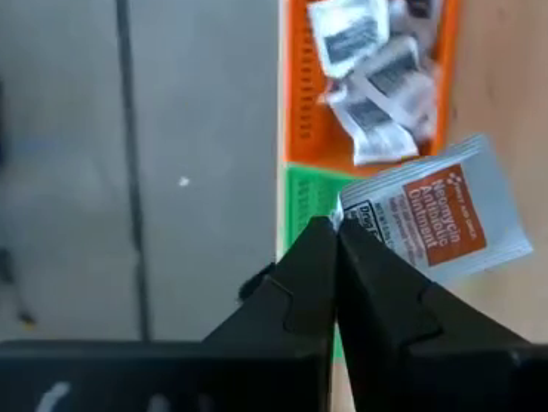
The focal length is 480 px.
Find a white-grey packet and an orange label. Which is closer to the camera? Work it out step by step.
White-grey packet: pixel (348, 15), depth ≈ 30.6 cm
Orange label: pixel (450, 233), depth ≈ 10.9 cm
Depths: 10.9 < 30.6
Answer: orange label
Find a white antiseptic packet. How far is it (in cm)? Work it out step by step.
Pixel: (434, 206)
Edge pixels: (406, 165), (450, 279)
Apparent size = √((450 - 406)² + (279 - 165)²) = 122 px
True size ≈ 2.8 cm
Distance from the camera = focal length · true size / apparent size = 480 · 2.8 / 122 = 11.0 cm
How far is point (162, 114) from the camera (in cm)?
174.2
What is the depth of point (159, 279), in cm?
198.1
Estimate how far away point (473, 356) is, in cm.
4.5
